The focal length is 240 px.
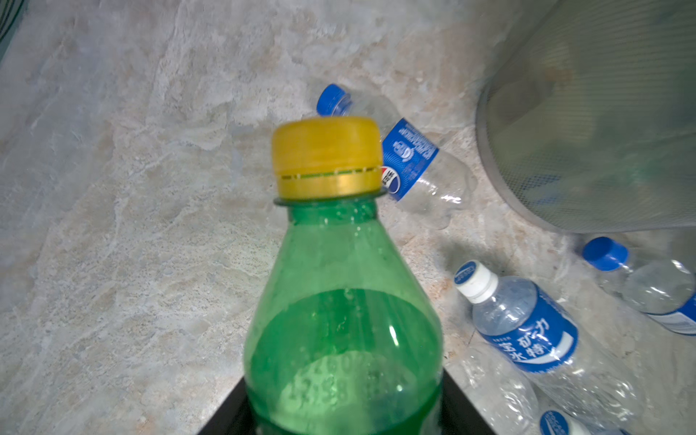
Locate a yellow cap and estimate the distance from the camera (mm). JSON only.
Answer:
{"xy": [327, 154], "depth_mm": 62}

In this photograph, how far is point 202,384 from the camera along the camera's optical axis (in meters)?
0.202

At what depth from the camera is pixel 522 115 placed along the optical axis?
227mm

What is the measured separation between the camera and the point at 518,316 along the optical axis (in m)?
0.193

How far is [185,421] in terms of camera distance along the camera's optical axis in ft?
0.643

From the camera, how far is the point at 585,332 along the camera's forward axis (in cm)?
20.5

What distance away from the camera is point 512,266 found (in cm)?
26.4

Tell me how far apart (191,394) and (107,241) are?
0.140m

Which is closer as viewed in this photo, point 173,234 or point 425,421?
point 425,421

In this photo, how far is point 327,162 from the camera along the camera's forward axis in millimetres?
62

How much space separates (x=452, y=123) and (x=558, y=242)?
17.5 centimetres

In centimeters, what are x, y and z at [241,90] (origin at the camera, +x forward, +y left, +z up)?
(24.7, 10.2, 12.6)

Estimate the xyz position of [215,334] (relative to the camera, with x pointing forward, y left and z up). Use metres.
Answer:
(0.209, 0.109, -0.088)

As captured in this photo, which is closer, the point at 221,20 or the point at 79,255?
the point at 79,255

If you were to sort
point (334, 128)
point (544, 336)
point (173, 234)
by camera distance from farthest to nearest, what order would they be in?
point (173, 234)
point (544, 336)
point (334, 128)

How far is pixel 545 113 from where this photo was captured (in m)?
0.209

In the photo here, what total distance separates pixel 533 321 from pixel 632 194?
11.7 cm

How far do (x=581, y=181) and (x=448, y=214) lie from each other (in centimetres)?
11.3

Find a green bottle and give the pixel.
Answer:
[339, 301]
